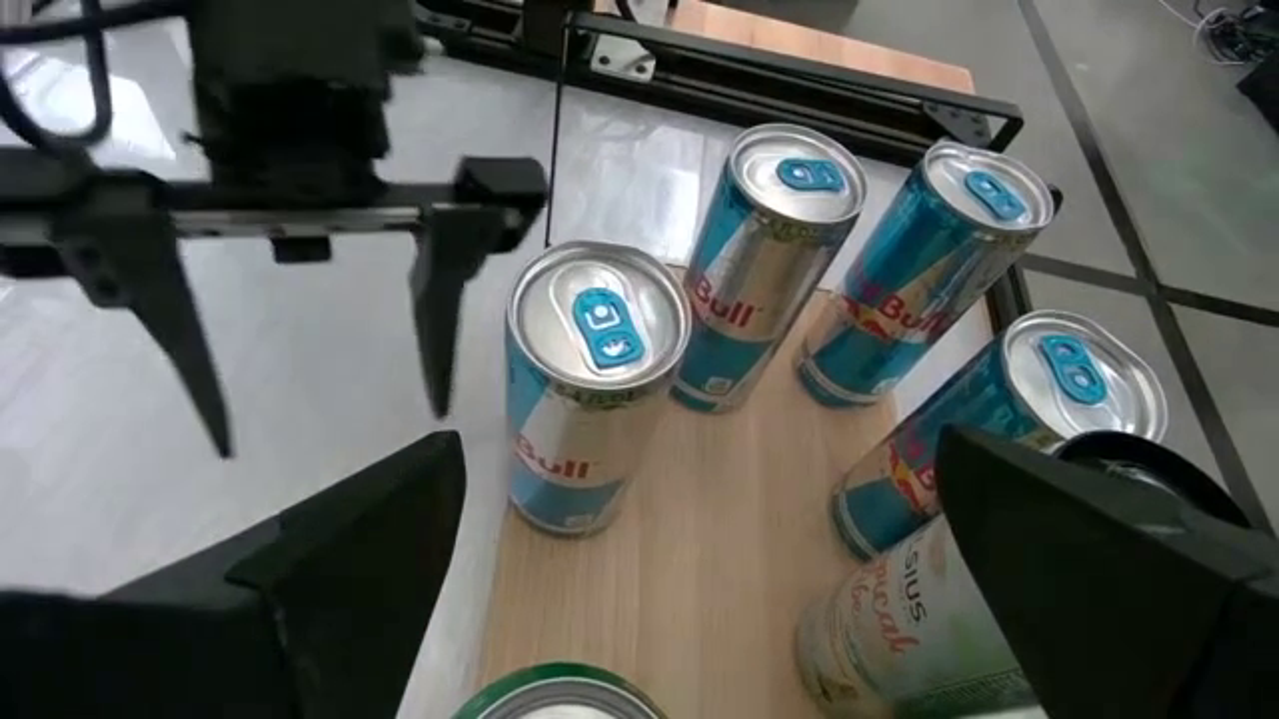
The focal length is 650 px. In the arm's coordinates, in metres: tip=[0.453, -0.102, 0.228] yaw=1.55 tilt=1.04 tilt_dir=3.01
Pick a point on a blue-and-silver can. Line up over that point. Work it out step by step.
Blue-and-silver can: at (970, 210)
Going straight down, the gripper lands at: (579, 692)
Error right in the picture ≈ 0.120 m
Error up in the picture ≈ 0.140 m
Picture right, in the arm's axes = (cos(yaw), sin(yaw)) = (cos(1.55), sin(1.55)) = (0.021, 1.000)
Picture up, in the arm's axes = (-sin(yaw), cos(yaw)) = (-1.000, 0.021)
Move = error right * picture right + error up * picture up = 0.120 * (0.021, 1.000) + 0.140 * (-1.000, 0.021) = (-0.137, 0.123) m
New position = tip + move = (0.453, -0.102) + (-0.137, 0.123) = (0.316, 0.021) m
Length of the move = sqrt((-0.137)^2 + 0.123^2) = 0.184 m
Lined up before the move (within 0.02 m)? 0.184 >= 0.02, so no
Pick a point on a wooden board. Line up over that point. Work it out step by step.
Wooden board: at (664, 600)
Going straight down, the gripper lands at: (579, 692)
Error right in the picture ≈ 0.033 m
Error up in the picture ≈ 0.037 m
Picture right, in the arm's axes = (cos(yaw), sin(yaw)) = (cos(1.55), sin(1.55)) = (0.021, 1.000)
Picture up, in the arm's axes = (-sin(yaw), cos(yaw)) = (-1.000, 0.021)
Move = error right * picture right + error up * picture up = 0.033 * (0.021, 1.000) + 0.037 * (-1.000, 0.021) = (-0.036, 0.034) m
New position = tip + move = (0.453, -0.102) + (-0.036, 0.034) = (0.417, -0.068) m
Length of the move = sqrt((-0.036)^2 + 0.034^2) = 0.050 m
Lined up before the move (within 0.02 m)? 0.050 >= 0.02, so no
